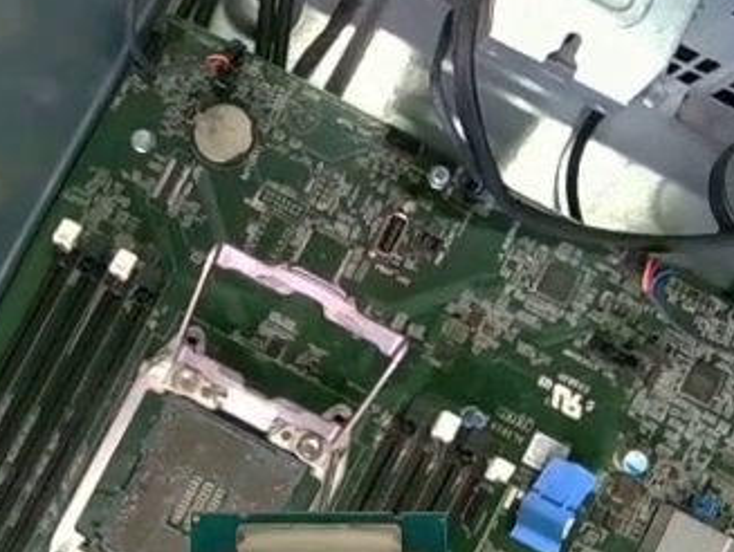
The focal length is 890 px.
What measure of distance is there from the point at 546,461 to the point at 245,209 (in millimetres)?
130

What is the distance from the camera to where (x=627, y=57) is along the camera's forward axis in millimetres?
230

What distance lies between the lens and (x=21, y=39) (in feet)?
0.65

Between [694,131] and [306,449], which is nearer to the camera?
[306,449]

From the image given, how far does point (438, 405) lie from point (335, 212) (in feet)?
0.24

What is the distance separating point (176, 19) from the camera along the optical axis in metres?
0.30

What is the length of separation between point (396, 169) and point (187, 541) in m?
0.14

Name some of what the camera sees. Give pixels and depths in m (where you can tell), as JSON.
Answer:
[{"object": "green motherboard", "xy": [609, 407], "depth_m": 0.307}, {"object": "cpu cover", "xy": [306, 295]}]

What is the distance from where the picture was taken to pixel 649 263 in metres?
0.29

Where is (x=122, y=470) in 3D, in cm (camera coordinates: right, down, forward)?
(-8.0, 6.4, 28.6)

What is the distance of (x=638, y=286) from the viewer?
31.2 cm

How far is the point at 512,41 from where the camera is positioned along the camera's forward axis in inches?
8.96

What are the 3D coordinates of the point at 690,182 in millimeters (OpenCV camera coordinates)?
(114, -33, 330)

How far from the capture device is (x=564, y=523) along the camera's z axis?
0.30 m

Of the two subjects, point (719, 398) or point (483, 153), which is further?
point (719, 398)

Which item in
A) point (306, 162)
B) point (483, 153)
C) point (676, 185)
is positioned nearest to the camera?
point (483, 153)

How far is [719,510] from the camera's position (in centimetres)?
30.6

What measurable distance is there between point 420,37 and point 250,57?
0.208ft
